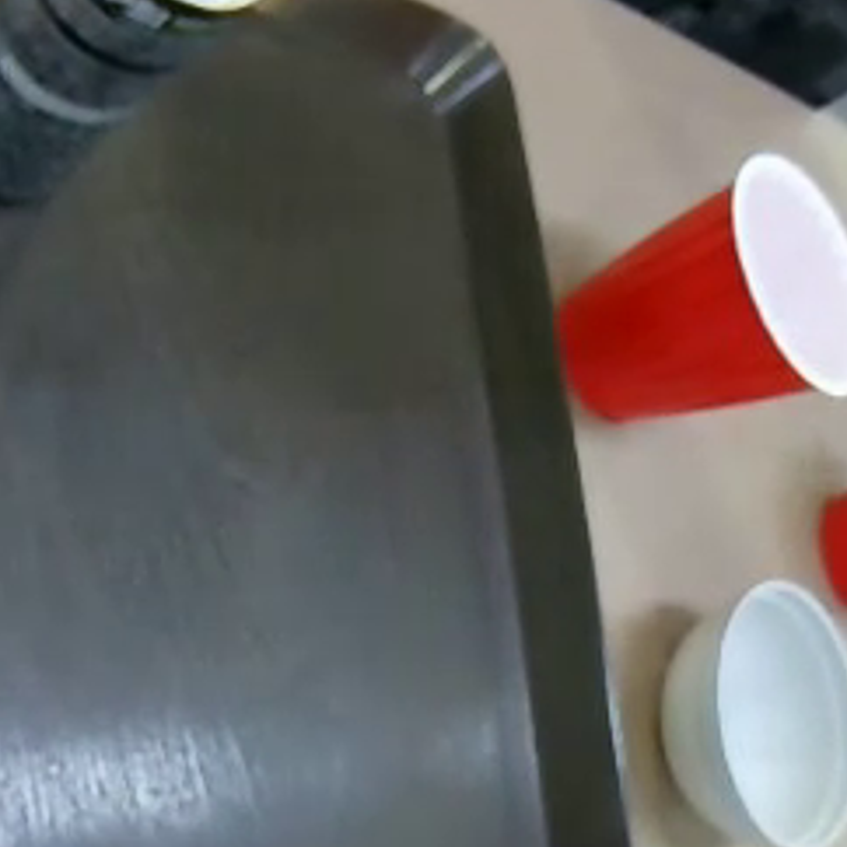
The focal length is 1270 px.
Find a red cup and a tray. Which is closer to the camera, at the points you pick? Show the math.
Red cup: pixel (740, 302), depth ≈ 43.8 cm
Tray: pixel (211, 694), depth ≈ 38.5 cm
Comparison: 38.5 < 43.8
Answer: tray
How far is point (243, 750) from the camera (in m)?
0.388
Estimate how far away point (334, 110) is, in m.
0.467
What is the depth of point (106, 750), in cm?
35.8
